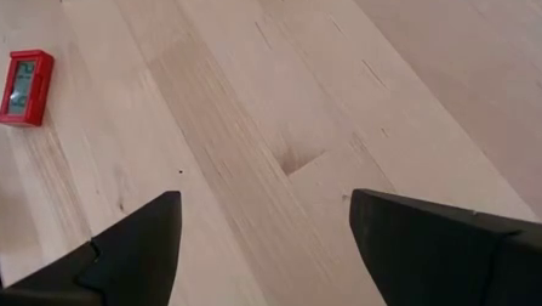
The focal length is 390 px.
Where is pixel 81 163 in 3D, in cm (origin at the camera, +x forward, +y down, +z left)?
(28.8, 0.8, 14.4)

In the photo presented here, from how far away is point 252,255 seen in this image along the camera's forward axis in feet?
0.780

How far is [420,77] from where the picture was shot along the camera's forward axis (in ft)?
0.757

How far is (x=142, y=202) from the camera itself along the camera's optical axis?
0.266m

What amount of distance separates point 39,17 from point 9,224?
0.182 meters

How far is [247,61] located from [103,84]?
12.0cm

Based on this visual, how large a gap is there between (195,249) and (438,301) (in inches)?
7.64

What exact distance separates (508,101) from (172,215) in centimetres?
19.5

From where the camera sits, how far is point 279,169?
0.244 meters

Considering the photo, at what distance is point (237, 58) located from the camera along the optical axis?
267 millimetres

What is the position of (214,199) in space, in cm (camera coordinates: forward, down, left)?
(25.2, 3.0, 3.7)

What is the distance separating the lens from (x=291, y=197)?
238 mm

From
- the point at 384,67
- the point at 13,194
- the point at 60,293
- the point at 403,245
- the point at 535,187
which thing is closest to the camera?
the point at 60,293

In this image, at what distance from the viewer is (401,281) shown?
0.280 ft

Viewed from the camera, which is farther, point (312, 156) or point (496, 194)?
point (312, 156)

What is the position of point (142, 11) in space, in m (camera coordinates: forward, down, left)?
(0.300, -0.111, 0.101)

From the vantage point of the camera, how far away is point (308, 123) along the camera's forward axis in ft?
0.801

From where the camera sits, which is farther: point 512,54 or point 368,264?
point 512,54

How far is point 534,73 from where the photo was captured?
0.215 m

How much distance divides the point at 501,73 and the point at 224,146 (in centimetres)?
16.1

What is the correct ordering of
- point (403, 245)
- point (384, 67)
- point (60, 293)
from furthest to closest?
point (384, 67)
point (403, 245)
point (60, 293)

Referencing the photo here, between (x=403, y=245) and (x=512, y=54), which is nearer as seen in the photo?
(x=403, y=245)

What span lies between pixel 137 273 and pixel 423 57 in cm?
21.1
